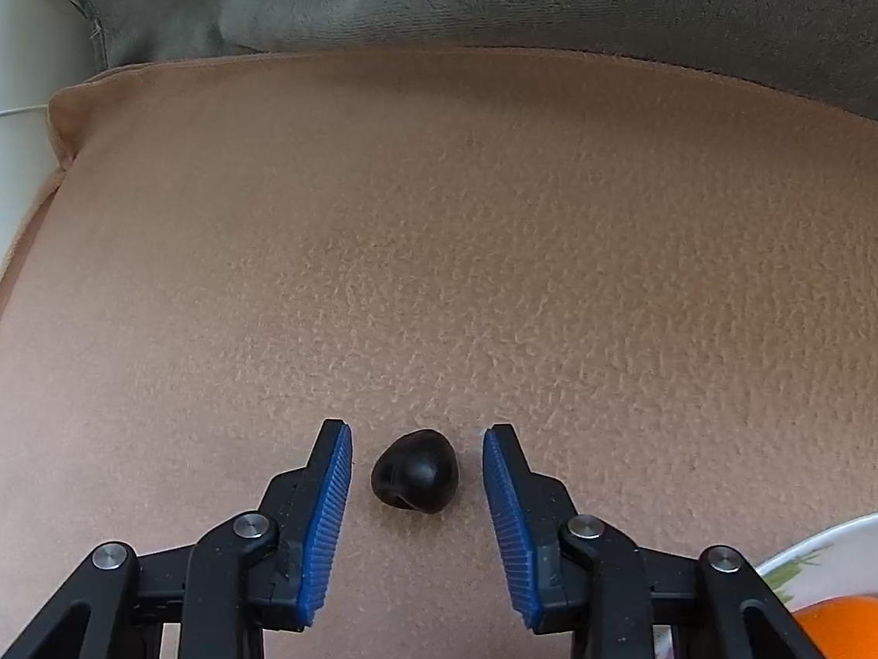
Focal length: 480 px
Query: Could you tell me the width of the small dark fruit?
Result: 2.3 centimeters
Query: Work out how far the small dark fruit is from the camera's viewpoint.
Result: 12.2 centimeters
